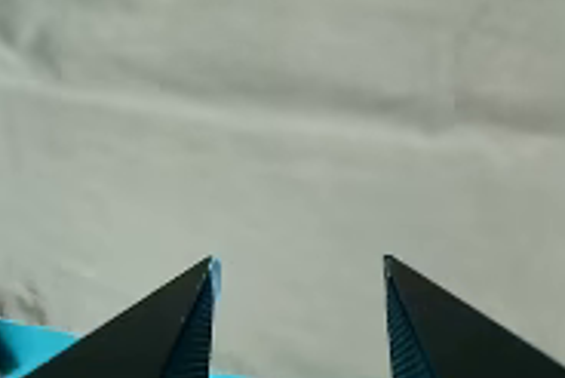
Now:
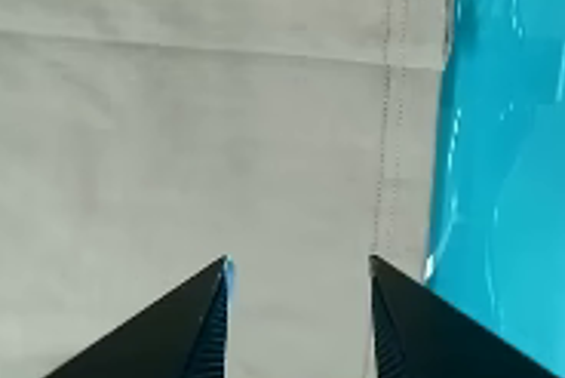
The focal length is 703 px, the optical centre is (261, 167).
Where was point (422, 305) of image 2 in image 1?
on the gripper
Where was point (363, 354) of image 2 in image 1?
hidden
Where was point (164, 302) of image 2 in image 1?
on the gripper
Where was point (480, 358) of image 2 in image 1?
on the gripper
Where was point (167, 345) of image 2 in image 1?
on the gripper
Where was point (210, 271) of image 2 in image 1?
on the gripper
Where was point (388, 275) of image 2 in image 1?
on the gripper
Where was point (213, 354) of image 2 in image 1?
on the gripper
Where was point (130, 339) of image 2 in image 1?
on the gripper
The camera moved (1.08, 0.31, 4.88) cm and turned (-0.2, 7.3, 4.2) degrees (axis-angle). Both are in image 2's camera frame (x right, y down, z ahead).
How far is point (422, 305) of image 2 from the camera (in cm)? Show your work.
Match in image 1: it moves with the camera, so can't triangulate
Estimated depth ~ 13.5 cm
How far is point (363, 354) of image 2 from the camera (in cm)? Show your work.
Match in image 1: hidden, so can't triangulate
Estimated depth ~ 33.3 cm
